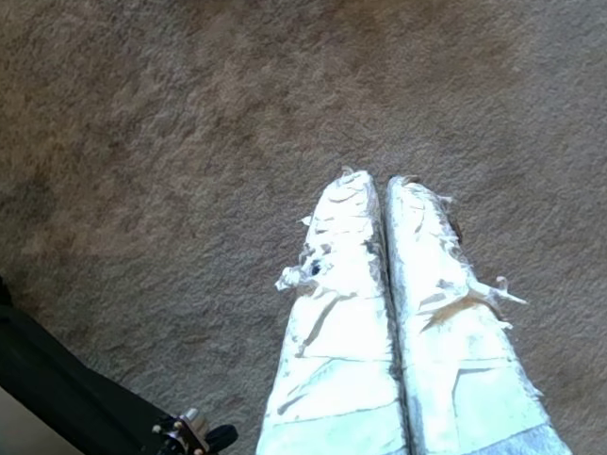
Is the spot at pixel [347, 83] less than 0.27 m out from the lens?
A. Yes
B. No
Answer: B
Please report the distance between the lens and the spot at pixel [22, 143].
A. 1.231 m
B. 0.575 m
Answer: B
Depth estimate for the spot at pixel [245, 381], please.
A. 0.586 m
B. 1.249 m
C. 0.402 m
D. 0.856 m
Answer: A
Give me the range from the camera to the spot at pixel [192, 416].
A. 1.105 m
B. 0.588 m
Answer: B
